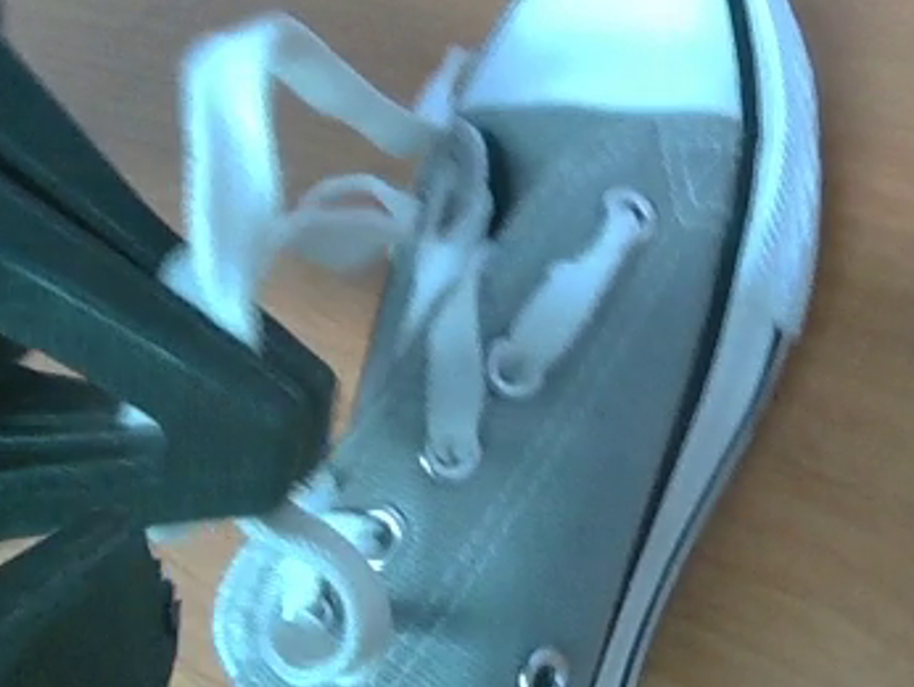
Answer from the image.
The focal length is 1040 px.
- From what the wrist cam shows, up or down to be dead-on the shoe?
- Down
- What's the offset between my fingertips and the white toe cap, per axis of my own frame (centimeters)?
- 0.9 cm right, 1.5 cm up, 12.3 cm forward
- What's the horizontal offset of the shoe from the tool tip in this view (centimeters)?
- 1.8 cm left
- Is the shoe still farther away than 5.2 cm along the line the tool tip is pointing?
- Nope
